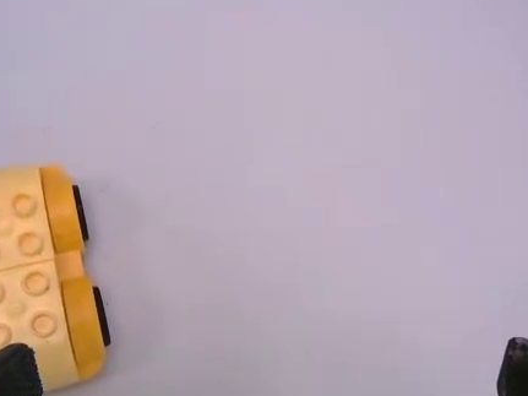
[request] After applying np.flipud to the image, which would appear higher, the car at (6, 233) or the pale yellow block at (16, 304)?
[reply] the pale yellow block
[request] Which side of the car at (6, 233) would you tap to send it toward the middle of the picture, right or left?
[reply] left
[request] If pixels are streamed from the bottom row upward, does the pale yellow block at (16, 304) arrive after the car at (6, 233)?
[reply] no
